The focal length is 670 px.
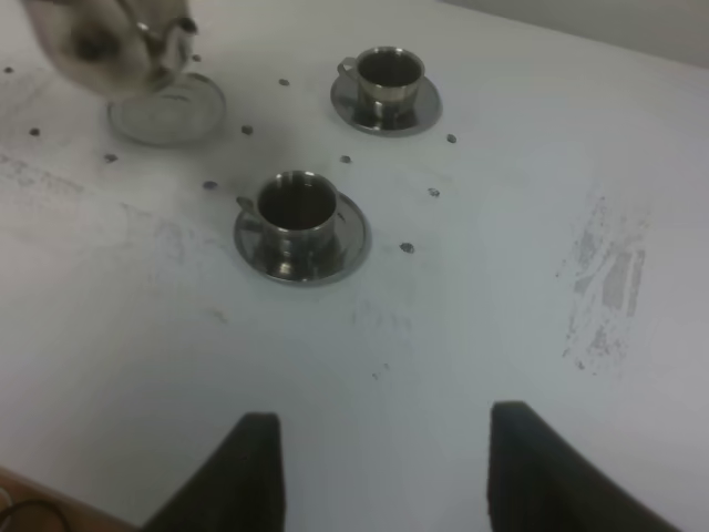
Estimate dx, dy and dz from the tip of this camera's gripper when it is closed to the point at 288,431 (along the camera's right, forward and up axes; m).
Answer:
(-0.041, 0.265, -0.062)

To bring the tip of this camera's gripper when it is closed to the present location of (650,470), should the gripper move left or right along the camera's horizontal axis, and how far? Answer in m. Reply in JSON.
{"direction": "right", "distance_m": 0.044}

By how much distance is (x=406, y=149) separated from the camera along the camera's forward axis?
0.554 m

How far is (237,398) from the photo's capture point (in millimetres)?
397

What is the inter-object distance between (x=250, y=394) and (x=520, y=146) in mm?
314

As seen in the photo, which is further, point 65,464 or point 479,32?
point 479,32

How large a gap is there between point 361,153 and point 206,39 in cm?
21.3

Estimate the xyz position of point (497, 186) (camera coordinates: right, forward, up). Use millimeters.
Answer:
(115, 530, 66)

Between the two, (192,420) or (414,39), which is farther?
(414,39)

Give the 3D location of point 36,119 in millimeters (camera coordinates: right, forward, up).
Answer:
(-258, 551, 124)

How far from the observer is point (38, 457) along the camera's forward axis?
369mm

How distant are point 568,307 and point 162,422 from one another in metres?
0.272

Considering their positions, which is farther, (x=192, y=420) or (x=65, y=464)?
(x=192, y=420)

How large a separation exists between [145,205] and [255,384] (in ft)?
0.577

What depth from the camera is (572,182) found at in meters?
0.537

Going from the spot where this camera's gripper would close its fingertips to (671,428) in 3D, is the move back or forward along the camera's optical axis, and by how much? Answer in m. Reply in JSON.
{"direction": "back", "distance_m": 0.018}

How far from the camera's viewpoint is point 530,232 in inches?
19.63

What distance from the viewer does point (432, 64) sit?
635mm

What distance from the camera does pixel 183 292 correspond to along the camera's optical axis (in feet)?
1.464

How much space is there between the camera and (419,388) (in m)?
0.408

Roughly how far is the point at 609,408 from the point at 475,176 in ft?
0.698

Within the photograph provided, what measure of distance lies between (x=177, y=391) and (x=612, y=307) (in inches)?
11.39

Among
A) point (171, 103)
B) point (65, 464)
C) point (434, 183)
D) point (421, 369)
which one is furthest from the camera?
point (171, 103)

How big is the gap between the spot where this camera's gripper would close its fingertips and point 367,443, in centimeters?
27.2

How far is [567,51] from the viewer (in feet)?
2.172

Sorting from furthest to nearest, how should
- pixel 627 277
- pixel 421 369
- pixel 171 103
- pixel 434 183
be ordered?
pixel 171 103
pixel 434 183
pixel 627 277
pixel 421 369

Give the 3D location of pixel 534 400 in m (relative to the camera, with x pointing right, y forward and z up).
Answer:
(0.110, 0.406, -0.079)
